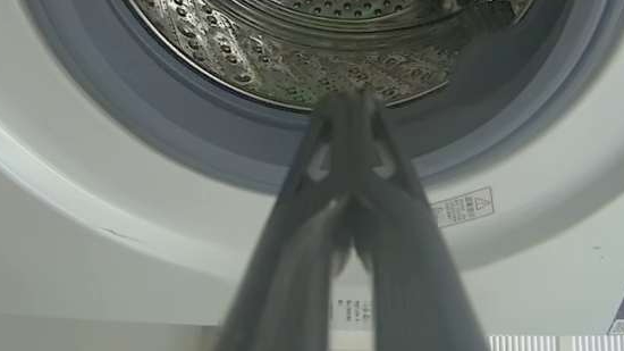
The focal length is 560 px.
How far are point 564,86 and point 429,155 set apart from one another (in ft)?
0.320

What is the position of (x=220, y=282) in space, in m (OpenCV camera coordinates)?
(-0.069, 0.080, 0.455)

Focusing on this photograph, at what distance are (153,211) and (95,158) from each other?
59 mm

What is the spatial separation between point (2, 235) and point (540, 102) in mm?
397

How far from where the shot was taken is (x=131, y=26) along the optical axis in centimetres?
40.6

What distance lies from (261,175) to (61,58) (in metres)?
0.149

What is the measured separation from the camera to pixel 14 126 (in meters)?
0.397

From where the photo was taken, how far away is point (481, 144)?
0.363 m

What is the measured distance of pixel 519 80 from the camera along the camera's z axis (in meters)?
0.337

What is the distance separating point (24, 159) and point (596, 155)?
1.271 ft

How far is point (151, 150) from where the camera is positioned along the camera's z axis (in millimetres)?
403

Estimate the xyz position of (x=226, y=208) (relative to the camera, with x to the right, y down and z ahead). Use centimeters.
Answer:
(-6.3, 2.3, 43.3)

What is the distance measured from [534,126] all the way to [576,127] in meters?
0.027

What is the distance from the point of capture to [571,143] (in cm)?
35.5

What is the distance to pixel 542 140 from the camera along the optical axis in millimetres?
356

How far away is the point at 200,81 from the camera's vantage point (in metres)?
0.436

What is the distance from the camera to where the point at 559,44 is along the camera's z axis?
0.306 meters

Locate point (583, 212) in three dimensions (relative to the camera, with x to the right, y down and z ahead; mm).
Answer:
(184, 26, 376)
